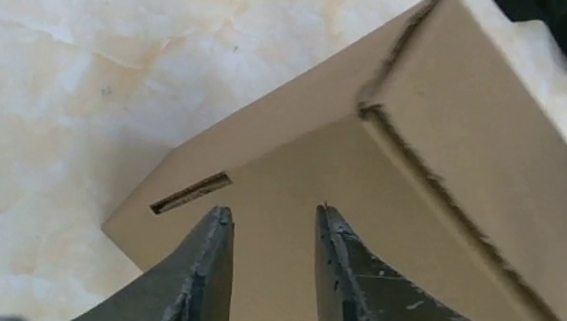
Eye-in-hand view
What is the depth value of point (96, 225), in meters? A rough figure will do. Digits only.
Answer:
0.28
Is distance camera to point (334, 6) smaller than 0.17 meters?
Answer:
no
